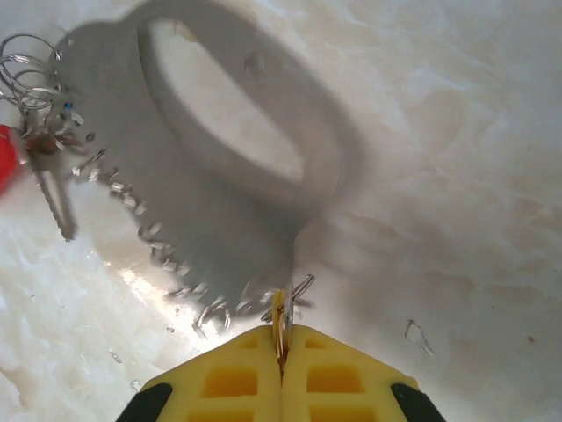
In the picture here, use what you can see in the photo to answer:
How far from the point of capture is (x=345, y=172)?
14.5 centimetres

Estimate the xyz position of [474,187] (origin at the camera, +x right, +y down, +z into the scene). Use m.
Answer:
(0.078, -0.011, 0.139)

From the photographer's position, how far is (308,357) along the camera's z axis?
0.07 metres

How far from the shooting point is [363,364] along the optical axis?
70mm

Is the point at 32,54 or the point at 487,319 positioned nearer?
the point at 487,319

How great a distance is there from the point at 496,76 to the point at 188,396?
0.514 feet

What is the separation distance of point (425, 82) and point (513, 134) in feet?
0.13

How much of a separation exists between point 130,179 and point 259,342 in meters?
0.10

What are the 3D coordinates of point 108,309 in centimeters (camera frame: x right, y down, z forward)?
(-7.9, 4.3, 15.8)

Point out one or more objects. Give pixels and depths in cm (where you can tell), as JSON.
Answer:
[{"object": "keyring", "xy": [37, 98]}, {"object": "key", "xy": [50, 185], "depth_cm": 16.3}]

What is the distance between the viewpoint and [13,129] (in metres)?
0.16

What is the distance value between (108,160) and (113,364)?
0.305 ft

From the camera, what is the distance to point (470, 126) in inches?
5.49

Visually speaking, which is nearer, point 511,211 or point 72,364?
point 511,211

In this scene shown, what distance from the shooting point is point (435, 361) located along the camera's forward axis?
5.48 inches

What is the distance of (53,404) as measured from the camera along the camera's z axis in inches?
6.31

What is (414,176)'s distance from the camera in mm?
142
